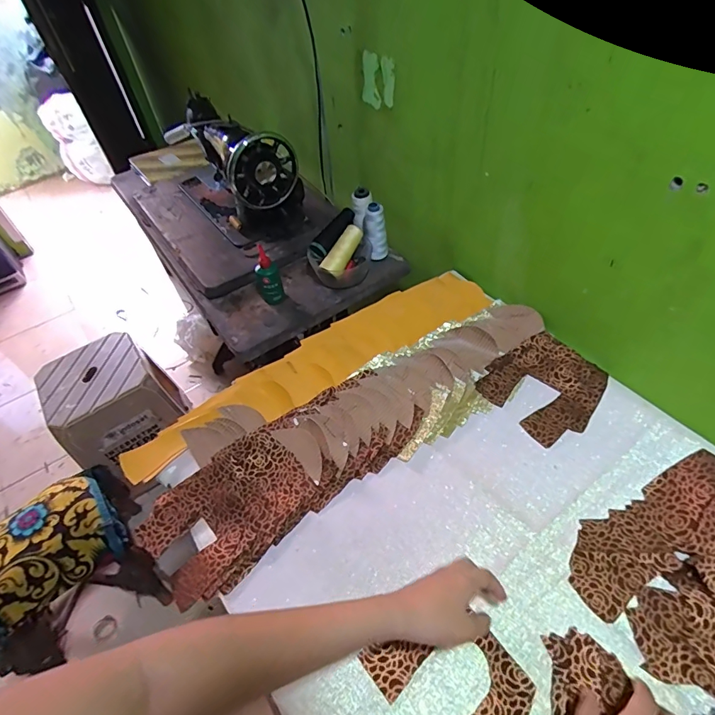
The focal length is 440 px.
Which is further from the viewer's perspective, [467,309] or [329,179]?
[329,179]

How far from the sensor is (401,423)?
2.086 ft

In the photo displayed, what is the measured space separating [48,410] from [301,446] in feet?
3.075

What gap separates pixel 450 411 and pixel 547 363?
0.178 meters

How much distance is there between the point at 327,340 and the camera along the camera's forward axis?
722 mm

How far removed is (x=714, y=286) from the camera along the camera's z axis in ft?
1.583

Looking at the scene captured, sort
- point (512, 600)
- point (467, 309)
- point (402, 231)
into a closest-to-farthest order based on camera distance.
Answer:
point (512, 600)
point (467, 309)
point (402, 231)

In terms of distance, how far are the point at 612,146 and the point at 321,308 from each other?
0.512 metres

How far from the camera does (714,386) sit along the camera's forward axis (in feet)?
1.800

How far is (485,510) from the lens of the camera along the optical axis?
0.550 meters

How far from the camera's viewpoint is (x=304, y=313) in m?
0.830

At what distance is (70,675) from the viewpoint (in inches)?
10.32

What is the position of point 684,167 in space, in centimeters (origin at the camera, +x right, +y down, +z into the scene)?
(33.9, -19.7, 45.5)

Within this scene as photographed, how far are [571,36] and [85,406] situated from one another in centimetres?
128.6

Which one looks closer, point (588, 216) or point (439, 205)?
point (588, 216)

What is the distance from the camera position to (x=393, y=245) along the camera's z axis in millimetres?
927

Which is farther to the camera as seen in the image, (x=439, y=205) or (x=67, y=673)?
(x=439, y=205)

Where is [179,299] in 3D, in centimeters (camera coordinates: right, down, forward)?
(-88.4, -28.8, 217.7)

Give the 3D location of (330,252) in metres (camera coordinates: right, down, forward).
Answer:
(-0.053, -0.201, 0.845)

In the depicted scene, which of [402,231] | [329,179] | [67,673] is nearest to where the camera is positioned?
[67,673]

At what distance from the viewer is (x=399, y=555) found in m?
0.527

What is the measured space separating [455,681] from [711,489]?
1.177 ft

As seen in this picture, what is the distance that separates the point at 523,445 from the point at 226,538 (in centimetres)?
40.9
